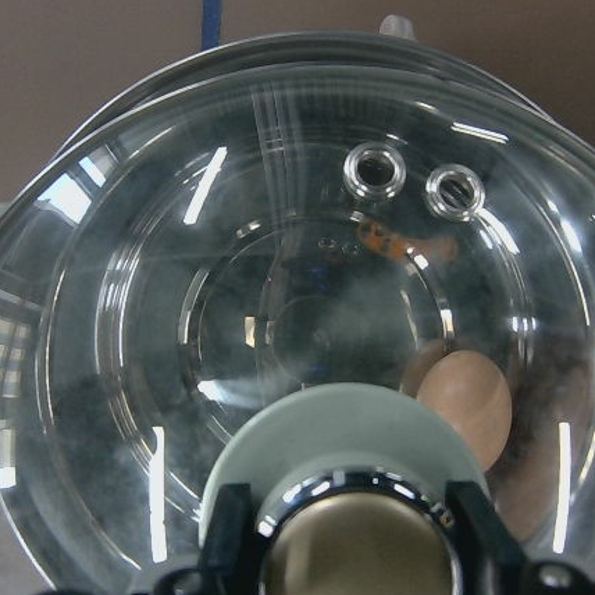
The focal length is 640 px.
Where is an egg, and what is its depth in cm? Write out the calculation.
Location: (465, 385)
Edge pixels: (437, 362), (508, 437)
Apparent size = √((508 − 437)² + (437 − 362)²) = 103 px
Physical size ≈ 3.8 cm
Distance = focal length × physical size / apparent size = 640 × 3.8 / 103 = 23.6 cm
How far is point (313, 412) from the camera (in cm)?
15.5
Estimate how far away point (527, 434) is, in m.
0.235
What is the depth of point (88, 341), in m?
0.216
